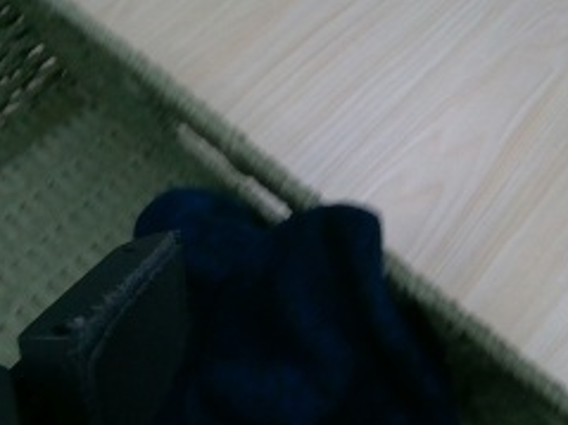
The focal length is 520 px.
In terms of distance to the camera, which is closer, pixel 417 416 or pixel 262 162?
pixel 417 416

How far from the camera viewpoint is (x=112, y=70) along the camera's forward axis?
21.8 cm

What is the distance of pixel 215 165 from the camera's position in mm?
229

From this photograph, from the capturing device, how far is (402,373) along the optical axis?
0.14 m

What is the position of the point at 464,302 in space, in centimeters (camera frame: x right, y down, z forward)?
(9.3, 4.6, 25.5)

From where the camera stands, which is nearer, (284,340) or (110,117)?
(284,340)

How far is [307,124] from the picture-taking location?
31.6 centimetres

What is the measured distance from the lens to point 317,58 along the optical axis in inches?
13.34

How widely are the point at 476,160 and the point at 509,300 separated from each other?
0.278ft

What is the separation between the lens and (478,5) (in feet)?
1.12

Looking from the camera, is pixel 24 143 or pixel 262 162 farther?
pixel 24 143

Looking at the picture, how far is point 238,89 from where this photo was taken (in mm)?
335

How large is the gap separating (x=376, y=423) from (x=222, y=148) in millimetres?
101

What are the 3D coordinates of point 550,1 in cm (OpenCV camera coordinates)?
(18.2, -14.5, 33.8)

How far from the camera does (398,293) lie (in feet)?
0.47

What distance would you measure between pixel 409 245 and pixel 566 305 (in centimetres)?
8.5

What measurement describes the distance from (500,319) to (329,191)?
0.12m
